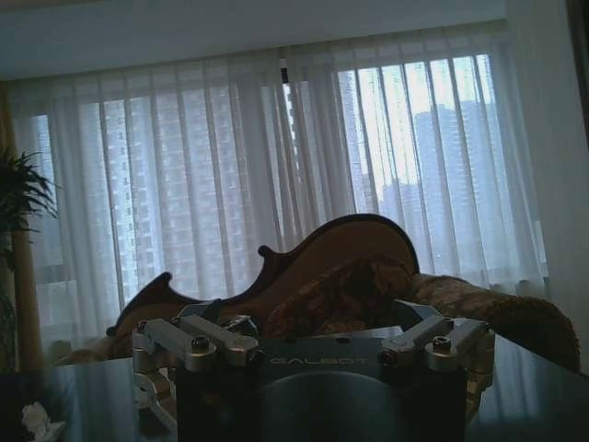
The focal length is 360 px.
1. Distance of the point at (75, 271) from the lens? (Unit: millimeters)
2520
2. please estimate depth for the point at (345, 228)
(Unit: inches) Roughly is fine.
75
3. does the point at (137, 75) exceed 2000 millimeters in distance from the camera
Yes.
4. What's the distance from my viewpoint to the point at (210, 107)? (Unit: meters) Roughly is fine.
2.57
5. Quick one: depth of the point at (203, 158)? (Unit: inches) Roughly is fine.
101
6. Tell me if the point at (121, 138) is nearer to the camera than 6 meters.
Yes.
